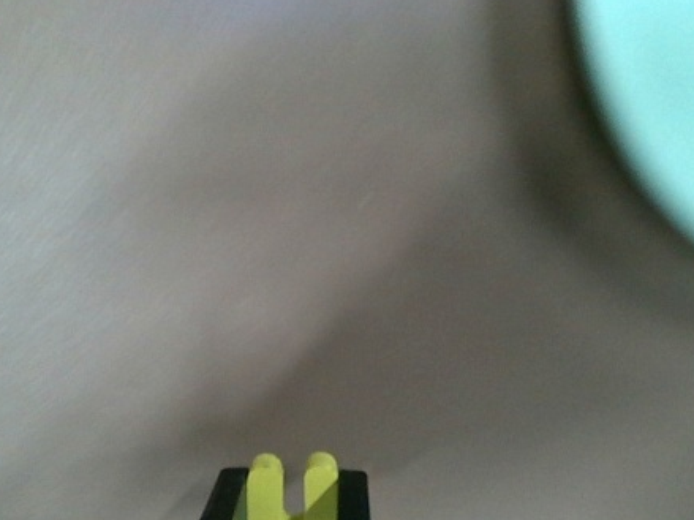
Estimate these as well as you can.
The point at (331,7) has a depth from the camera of 16.4 centimeters.
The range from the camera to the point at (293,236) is 17.0 centimeters.
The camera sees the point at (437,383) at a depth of 18.2 centimeters.
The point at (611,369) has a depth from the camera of 19.1 centimeters.
